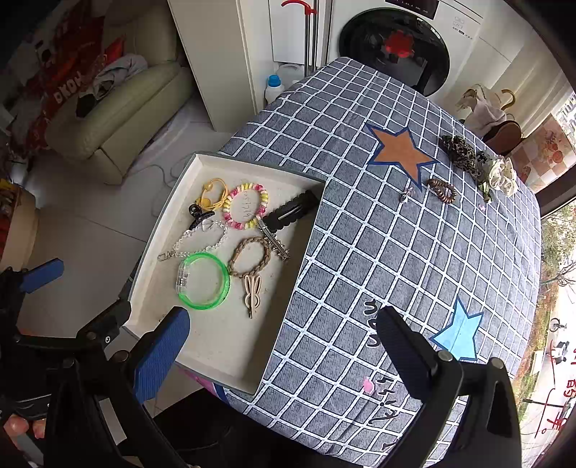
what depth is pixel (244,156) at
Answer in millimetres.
about 349 mm

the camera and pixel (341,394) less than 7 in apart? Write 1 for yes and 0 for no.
0

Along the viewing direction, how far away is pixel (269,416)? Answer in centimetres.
about 23.8 cm

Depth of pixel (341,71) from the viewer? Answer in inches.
about 16.6 in

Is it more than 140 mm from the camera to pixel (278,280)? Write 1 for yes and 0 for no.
1

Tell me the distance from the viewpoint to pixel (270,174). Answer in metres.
about 0.315 m

